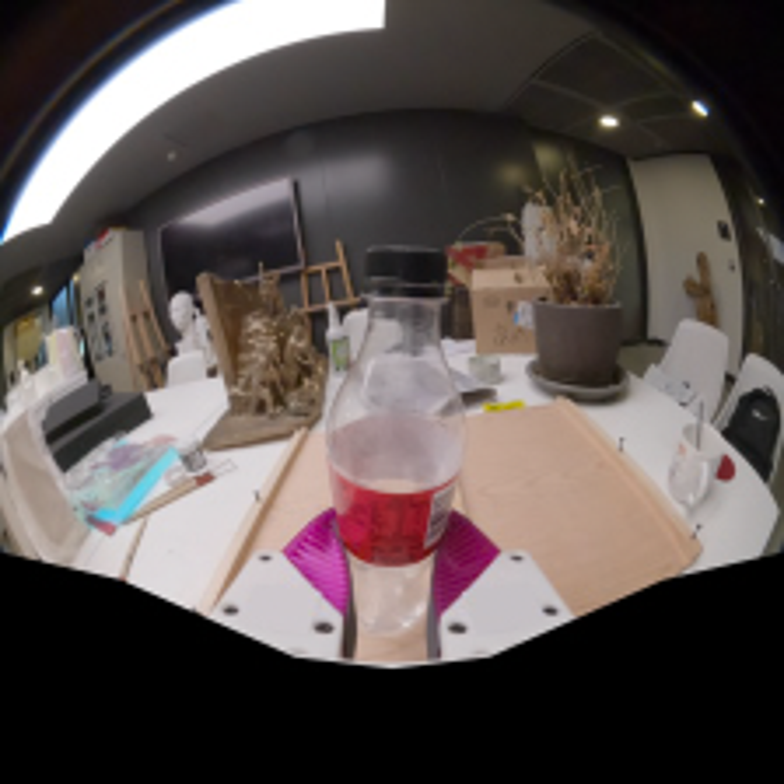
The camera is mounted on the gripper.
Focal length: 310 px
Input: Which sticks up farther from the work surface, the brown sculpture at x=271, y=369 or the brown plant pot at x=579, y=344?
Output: the brown sculpture
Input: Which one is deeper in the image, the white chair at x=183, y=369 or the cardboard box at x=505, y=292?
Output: the white chair
